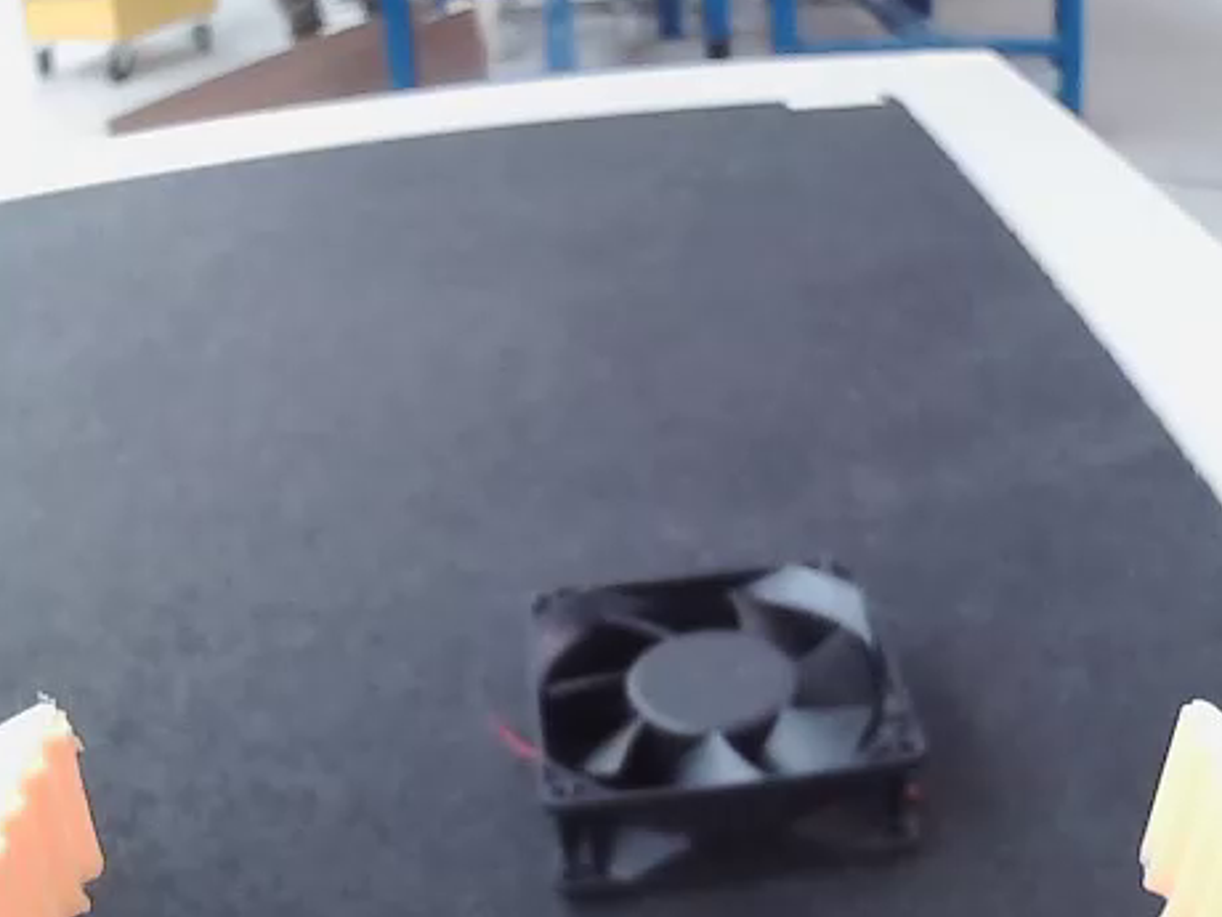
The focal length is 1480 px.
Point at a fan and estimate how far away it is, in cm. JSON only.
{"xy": [726, 718], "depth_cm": 36.3}
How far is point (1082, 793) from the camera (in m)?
0.370
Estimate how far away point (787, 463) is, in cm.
53.4
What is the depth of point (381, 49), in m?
3.491
